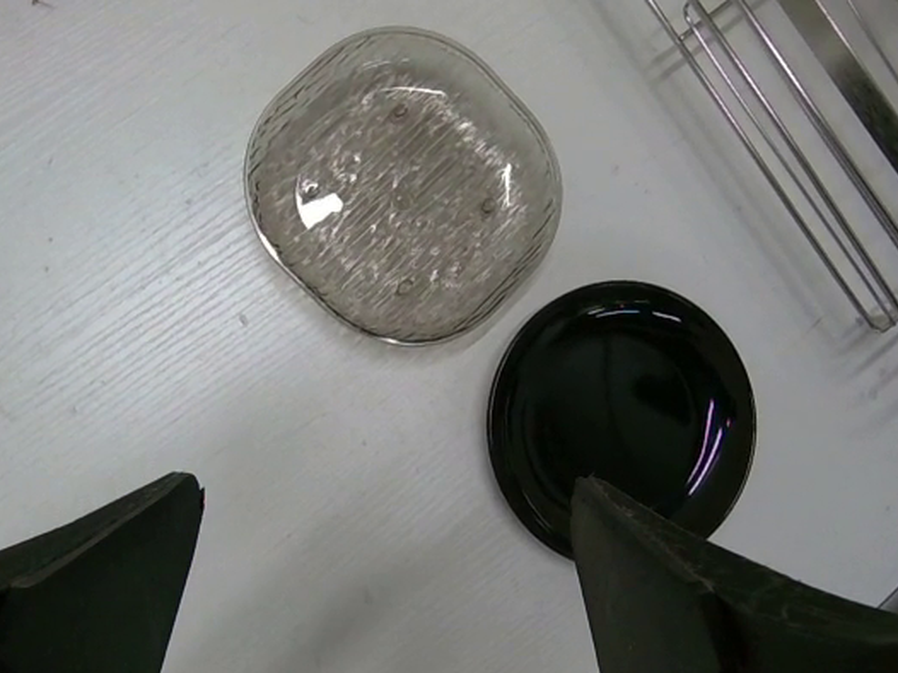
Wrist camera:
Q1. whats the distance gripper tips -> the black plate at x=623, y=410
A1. ~23.8 cm

